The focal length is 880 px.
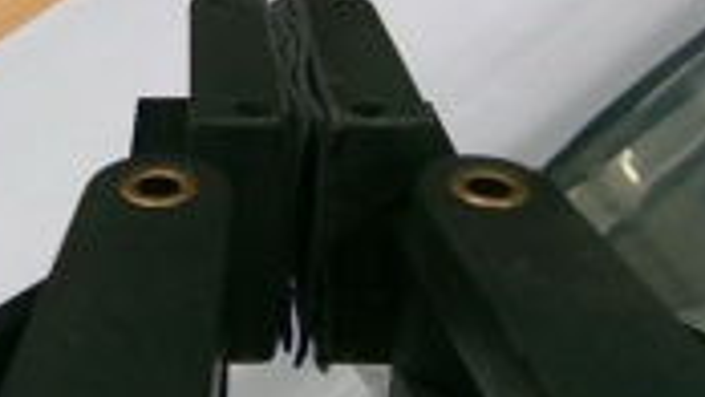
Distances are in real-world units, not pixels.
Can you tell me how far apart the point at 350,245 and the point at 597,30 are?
0.652 ft

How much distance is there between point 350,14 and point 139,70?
183 mm

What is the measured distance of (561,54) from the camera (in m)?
0.264

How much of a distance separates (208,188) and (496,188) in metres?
0.026

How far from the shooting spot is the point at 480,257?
72 millimetres

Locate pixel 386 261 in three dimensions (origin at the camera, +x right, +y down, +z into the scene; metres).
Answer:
(0.003, 0.006, 0.091)

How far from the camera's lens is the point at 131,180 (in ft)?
0.254

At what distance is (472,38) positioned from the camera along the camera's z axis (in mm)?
270

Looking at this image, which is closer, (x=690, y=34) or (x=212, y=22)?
(x=212, y=22)

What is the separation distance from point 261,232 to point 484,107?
0.177 m

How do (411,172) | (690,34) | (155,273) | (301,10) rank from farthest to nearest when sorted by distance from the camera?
1. (690,34)
2. (301,10)
3. (411,172)
4. (155,273)

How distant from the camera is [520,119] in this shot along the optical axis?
0.253m

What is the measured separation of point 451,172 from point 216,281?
27mm

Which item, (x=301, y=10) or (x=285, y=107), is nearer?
(x=285, y=107)

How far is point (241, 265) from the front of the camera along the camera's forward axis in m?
0.089

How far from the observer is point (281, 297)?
0.092 m

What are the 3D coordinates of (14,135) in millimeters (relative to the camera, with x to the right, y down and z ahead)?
(-107, -19, 267)

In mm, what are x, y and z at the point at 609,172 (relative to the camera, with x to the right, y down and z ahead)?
(54, -6, 198)

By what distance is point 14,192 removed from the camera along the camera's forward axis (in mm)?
256

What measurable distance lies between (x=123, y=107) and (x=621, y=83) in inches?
5.76

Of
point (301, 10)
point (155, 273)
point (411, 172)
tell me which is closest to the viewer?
point (155, 273)

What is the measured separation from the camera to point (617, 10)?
27.1 cm
